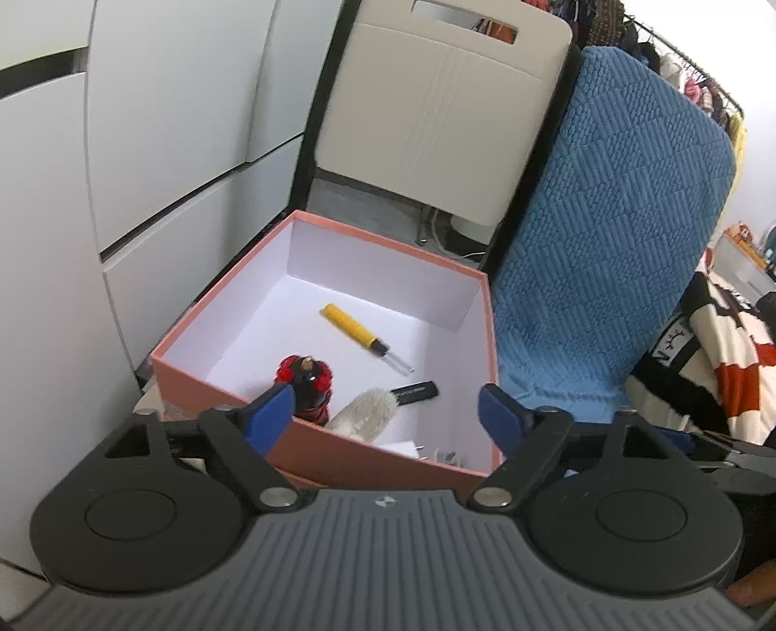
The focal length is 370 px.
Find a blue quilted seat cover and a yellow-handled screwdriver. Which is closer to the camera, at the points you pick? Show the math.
Blue quilted seat cover: at (626, 205), depth ≈ 45.7 cm
Yellow-handled screwdriver: at (330, 312), depth ≈ 54.3 cm
Depths: 45.7 < 54.3
Answer: blue quilted seat cover
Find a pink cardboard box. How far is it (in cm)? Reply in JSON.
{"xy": [427, 305], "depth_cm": 59.0}
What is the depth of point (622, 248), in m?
0.494
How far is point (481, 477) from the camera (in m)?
0.269
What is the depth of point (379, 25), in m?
0.404
